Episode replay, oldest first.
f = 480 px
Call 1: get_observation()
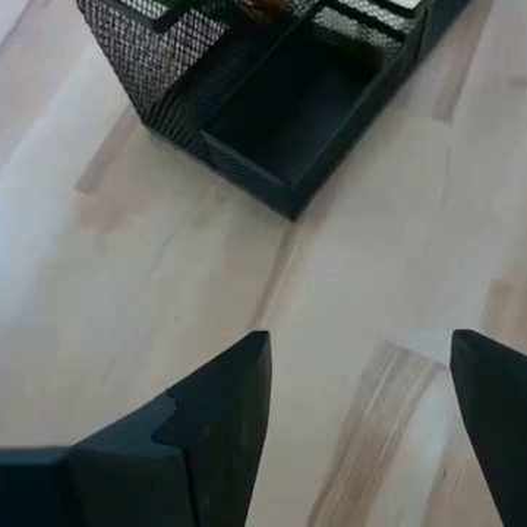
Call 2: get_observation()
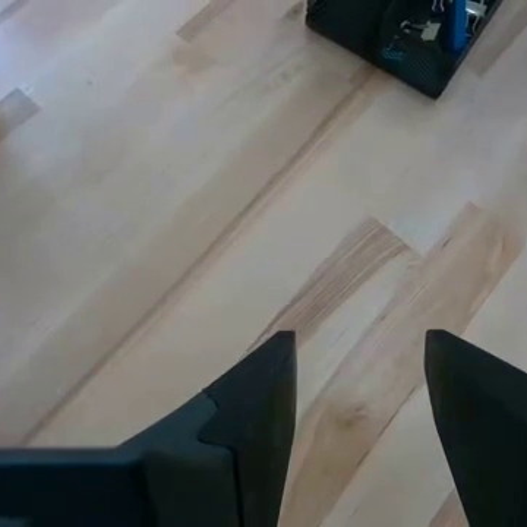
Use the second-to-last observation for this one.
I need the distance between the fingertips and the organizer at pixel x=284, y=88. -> 199 millimetres
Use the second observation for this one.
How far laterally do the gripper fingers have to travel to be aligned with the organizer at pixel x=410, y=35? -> Right: 50 millimetres
